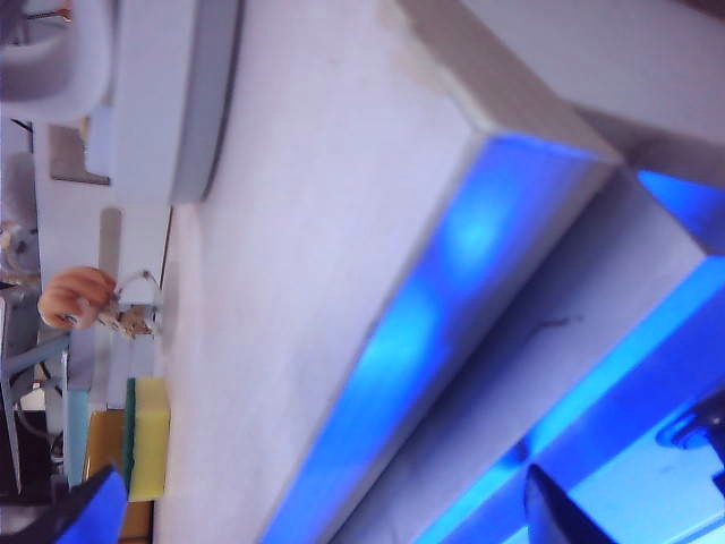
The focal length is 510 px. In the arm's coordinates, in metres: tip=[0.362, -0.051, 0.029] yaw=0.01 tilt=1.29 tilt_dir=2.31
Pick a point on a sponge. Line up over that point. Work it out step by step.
Sponge: at (147, 422)
Going straight down, the gripper lands at: (462, 467)
Error right in the image ≈ -0.353 m
Error up in the image ≈ -0.006 m, after correcting for the viewing angle (in raw pixels, the point is above the landing spot)
Image right, in the arm's axes = (cos(yaw), sin(yaw)) = (cos(0.01), sin(0.01)) = (1.000, 0.010)
Image up, in the arm's axes = (-sin(yaw), cos(yaw)) = (-0.010, 1.000)
Move = error right × image right + error up × image up = -0.353 × (1.000, 0.010) + (-0.006) × (-0.010, 1.000) = (-0.353, -0.010) m
Goal = tip + move = (0.362, -0.051) + (-0.353, -0.010) = (0.009, -0.061) m
Length of the move = √((-0.353)² + (-0.010)²) = 0.353 m
Lined up before moving (within 0.02 m)? 0.353 ≥ 0.02, so no
